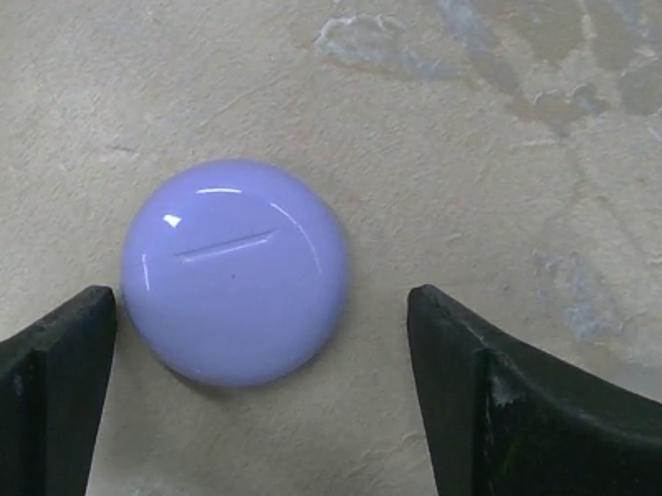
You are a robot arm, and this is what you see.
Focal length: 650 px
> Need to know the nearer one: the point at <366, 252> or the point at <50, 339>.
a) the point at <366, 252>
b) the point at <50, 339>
b
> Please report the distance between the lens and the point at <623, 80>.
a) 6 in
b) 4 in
a
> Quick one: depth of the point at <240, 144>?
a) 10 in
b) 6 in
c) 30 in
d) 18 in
b
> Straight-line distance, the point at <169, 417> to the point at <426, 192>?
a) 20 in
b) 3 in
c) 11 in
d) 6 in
b
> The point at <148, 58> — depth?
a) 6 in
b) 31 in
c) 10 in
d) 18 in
a
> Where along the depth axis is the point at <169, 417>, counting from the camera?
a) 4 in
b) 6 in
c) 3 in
b
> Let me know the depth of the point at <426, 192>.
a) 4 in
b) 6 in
b
